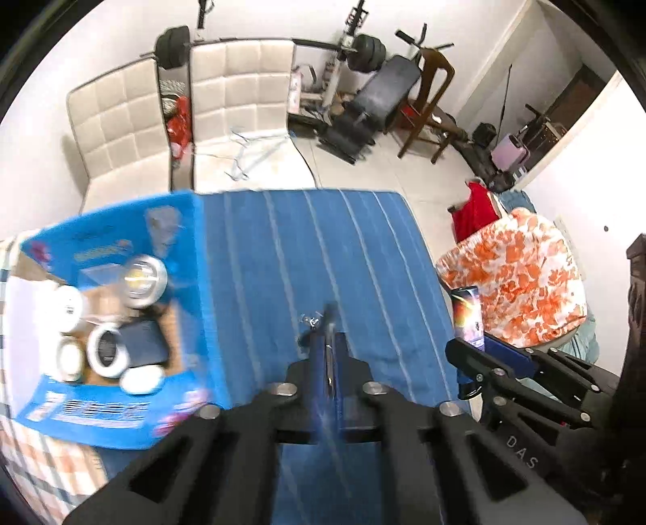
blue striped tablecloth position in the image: 323,242
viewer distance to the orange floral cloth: 0.54 meters
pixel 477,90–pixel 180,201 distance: 2.95 meters
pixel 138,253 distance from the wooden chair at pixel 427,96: 1.91 meters
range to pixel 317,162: 1.51 meters
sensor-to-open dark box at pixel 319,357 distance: not in frame
